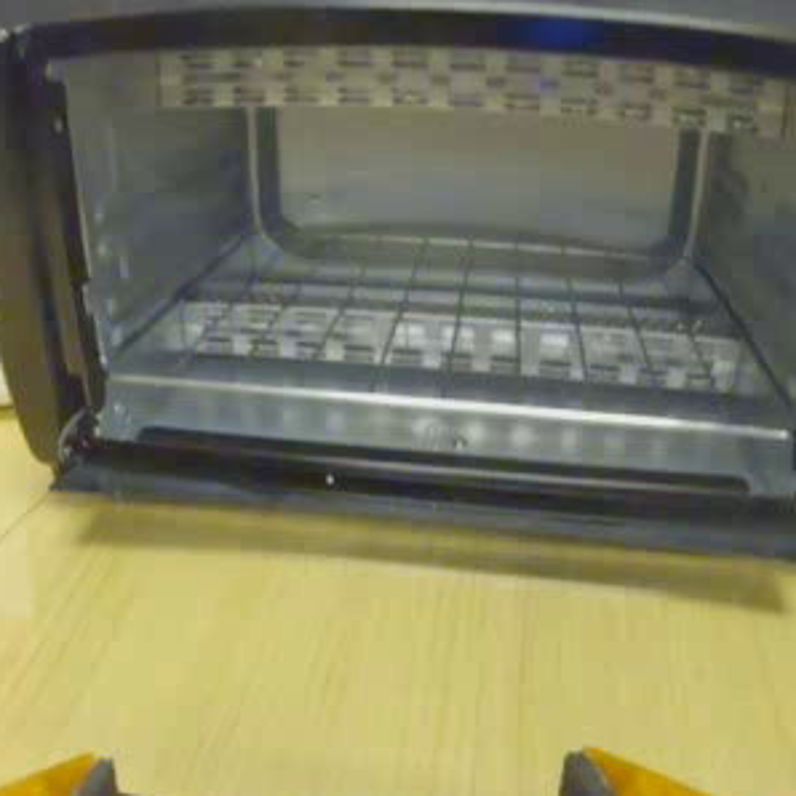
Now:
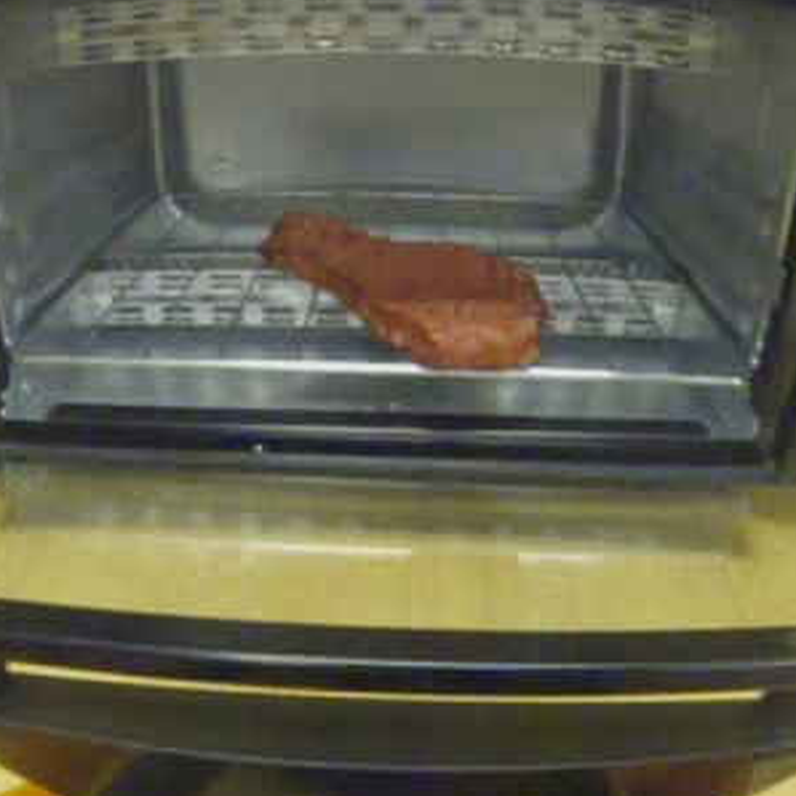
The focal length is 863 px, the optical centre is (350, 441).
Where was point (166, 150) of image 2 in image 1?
[262, 188]
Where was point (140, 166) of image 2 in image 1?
[236, 202]
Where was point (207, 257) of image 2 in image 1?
[295, 291]
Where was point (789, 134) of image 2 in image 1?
out of view
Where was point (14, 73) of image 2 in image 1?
[120, 114]
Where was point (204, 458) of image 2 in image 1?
[279, 486]
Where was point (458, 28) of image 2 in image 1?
[537, 88]
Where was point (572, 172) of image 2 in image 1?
[649, 224]
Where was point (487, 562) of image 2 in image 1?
[532, 597]
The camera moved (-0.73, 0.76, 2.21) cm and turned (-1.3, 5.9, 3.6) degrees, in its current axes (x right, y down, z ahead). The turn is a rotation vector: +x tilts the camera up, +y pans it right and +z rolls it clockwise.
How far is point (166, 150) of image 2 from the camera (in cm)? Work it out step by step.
Same point in image 1: (262, 188)
Lens distortion: too large to triangulate
Estimated depth ~ 42.8 cm
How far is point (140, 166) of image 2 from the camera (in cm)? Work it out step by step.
Same point in image 1: (236, 202)
Lens distortion: too large to triangulate
Estimated depth ~ 40.0 cm
